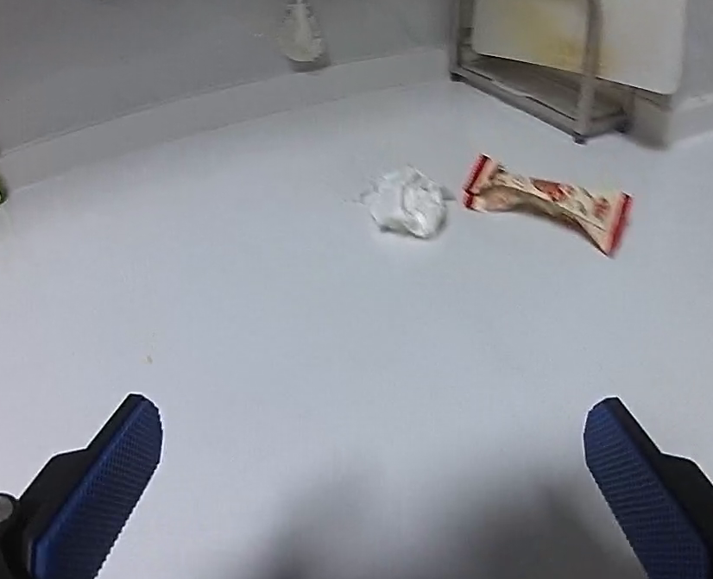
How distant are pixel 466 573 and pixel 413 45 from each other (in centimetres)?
56.6

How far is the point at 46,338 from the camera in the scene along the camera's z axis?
29.6 cm

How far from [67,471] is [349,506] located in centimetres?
15.3

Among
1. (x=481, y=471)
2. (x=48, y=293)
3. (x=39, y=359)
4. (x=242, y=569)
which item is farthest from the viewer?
(x=48, y=293)

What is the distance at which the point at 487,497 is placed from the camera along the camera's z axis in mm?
211

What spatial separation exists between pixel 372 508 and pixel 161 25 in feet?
1.523

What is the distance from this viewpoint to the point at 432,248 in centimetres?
34.8

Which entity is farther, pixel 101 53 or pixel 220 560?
pixel 101 53

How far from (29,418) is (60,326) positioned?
75mm

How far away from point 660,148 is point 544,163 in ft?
0.485

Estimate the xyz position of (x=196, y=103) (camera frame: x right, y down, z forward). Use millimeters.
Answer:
(-167, -190, 506)

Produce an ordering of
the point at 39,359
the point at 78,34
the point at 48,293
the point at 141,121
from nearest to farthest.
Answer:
the point at 39,359 < the point at 48,293 < the point at 78,34 < the point at 141,121

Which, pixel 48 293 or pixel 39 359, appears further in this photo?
pixel 48 293

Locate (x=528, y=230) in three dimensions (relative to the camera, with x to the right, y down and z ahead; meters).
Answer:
(0.122, -0.041, 0.360)

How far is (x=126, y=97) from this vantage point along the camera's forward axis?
0.472 m

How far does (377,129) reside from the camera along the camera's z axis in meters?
0.501

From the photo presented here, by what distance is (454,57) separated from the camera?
59.8 centimetres

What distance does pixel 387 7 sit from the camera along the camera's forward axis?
0.536 metres

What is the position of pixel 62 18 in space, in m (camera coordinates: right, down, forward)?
(-0.282, -0.250, 0.396)

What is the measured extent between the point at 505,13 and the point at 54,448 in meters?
0.564

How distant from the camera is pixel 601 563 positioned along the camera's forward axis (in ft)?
0.589

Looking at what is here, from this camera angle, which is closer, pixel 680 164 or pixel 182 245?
pixel 182 245

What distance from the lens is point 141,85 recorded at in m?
0.473
